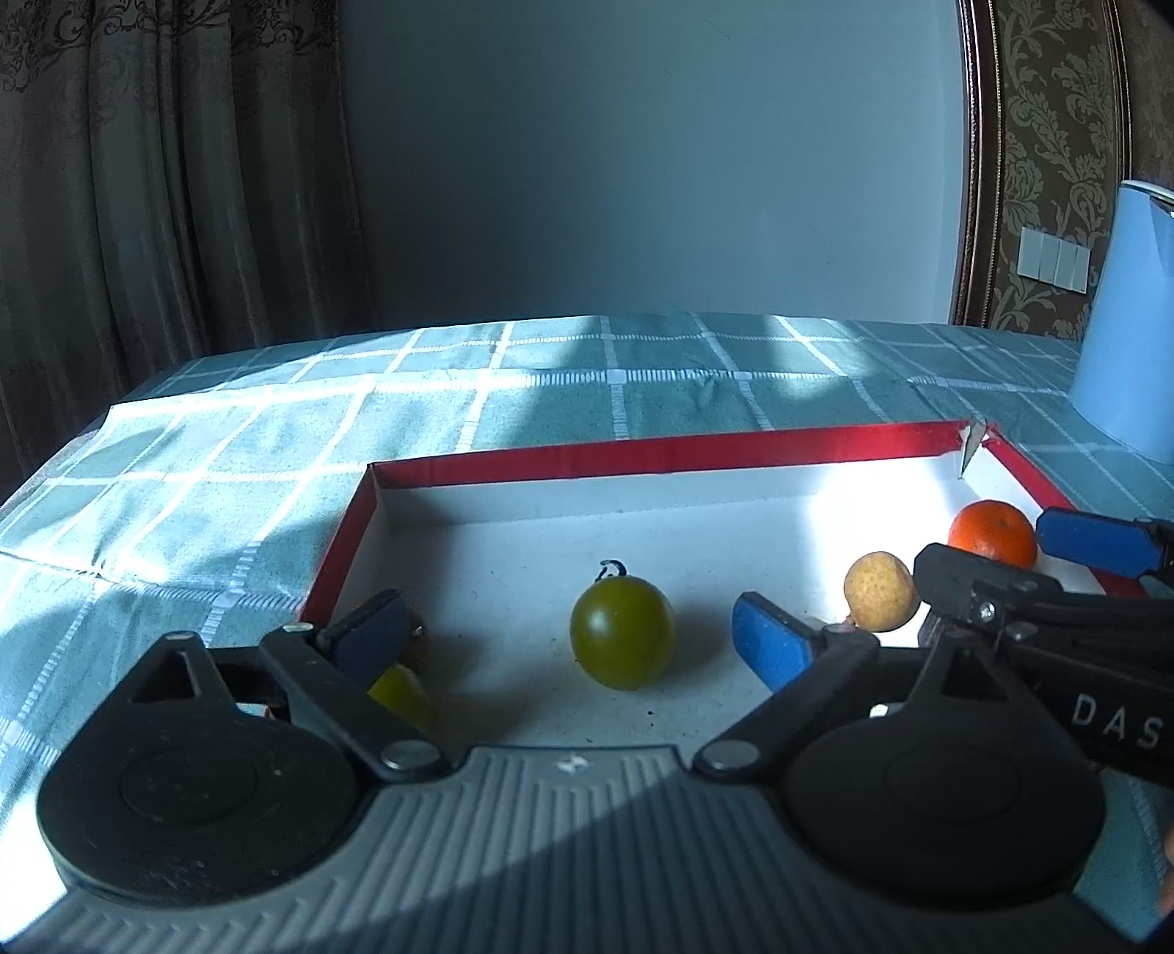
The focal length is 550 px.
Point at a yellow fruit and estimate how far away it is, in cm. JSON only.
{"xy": [878, 584], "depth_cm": 17.0}
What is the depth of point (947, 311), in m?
0.78
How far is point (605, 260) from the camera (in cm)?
100.3
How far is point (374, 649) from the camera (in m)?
0.12
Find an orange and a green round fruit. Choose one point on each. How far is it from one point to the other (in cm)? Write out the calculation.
Orange: at (988, 528), depth ≈ 17.3 cm
Green round fruit: at (621, 624), depth ≈ 15.3 cm
Gap in the image plane ≈ 15.6 cm
Depth gap = 17.3 - 15.3 = 2.0 cm
Straight-line distance = √(gap in the image plane² + depth gap²) = √(15.6² + 2.0²) = 15.7 cm
